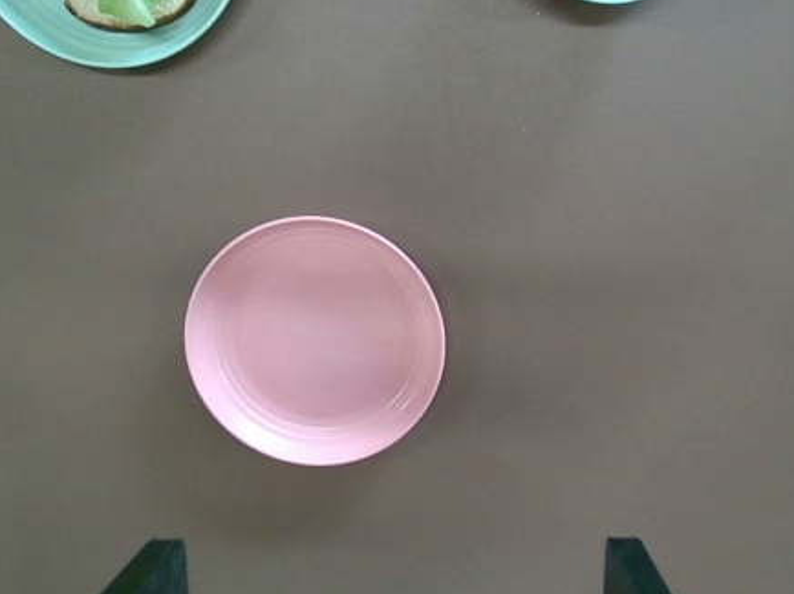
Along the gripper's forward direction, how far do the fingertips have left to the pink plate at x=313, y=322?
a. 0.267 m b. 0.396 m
b
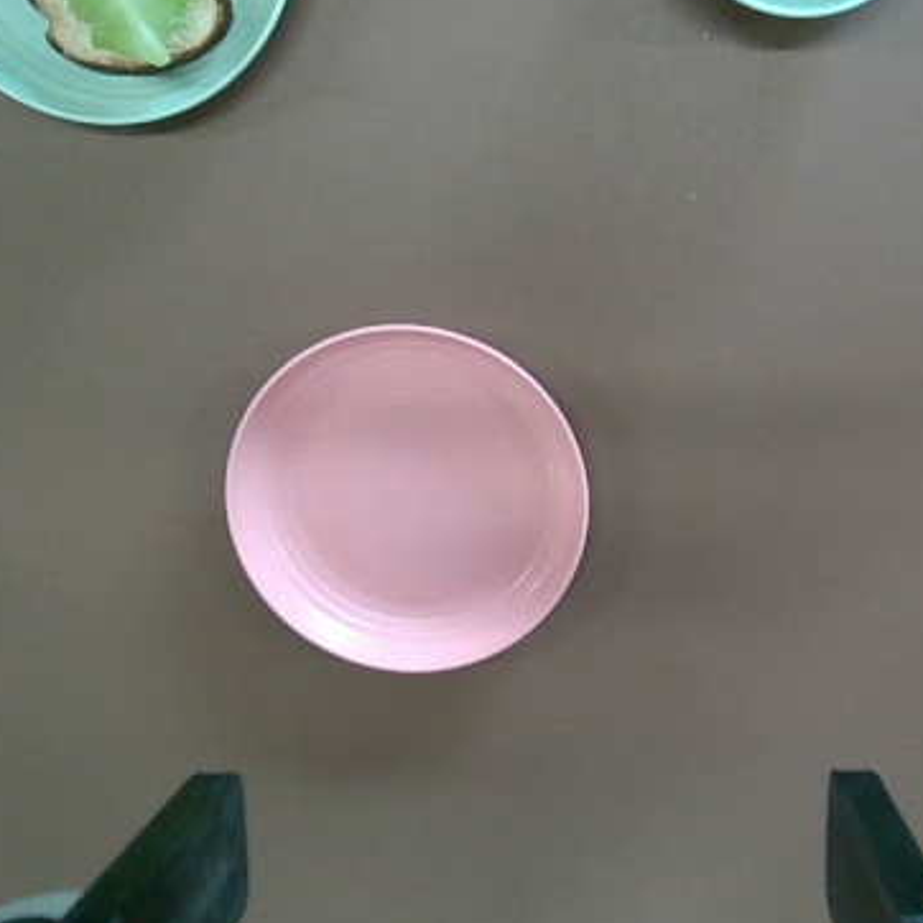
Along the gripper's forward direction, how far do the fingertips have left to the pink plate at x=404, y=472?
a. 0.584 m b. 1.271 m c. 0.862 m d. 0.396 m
d
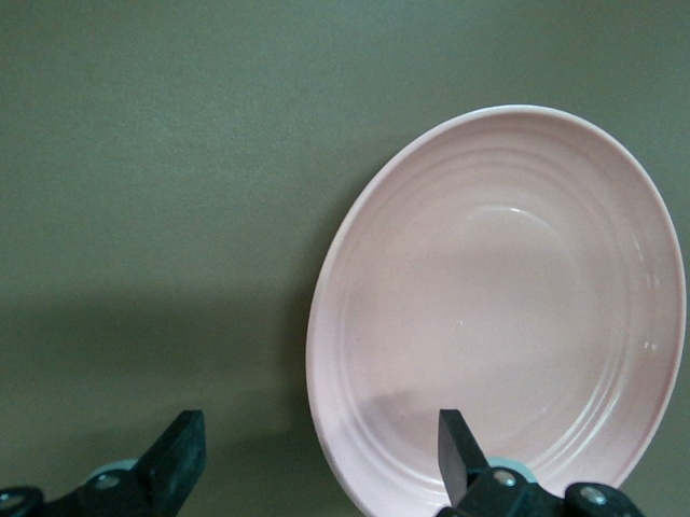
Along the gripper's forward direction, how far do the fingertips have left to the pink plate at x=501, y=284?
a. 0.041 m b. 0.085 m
a
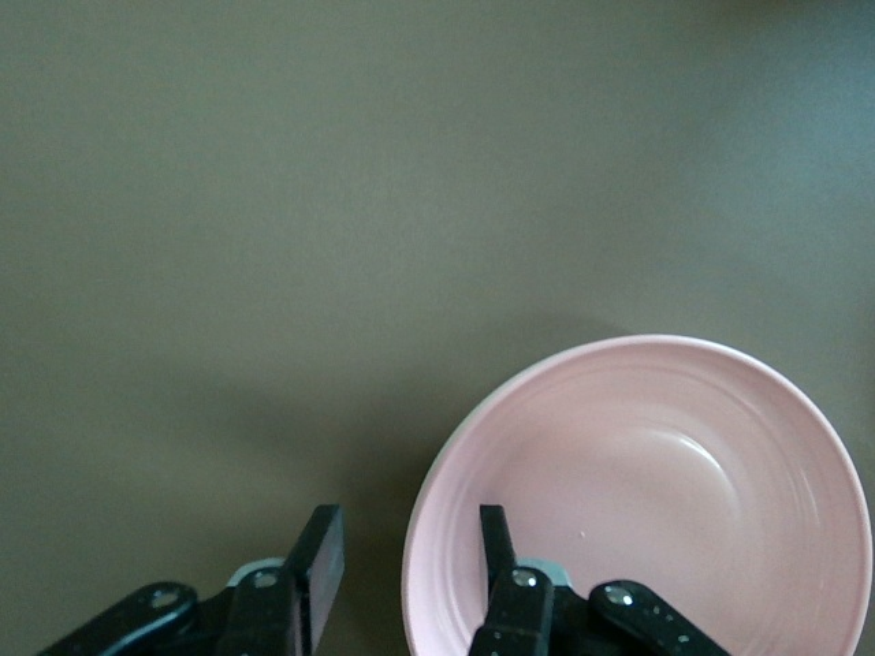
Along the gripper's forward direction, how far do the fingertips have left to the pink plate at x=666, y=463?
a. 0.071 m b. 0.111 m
a
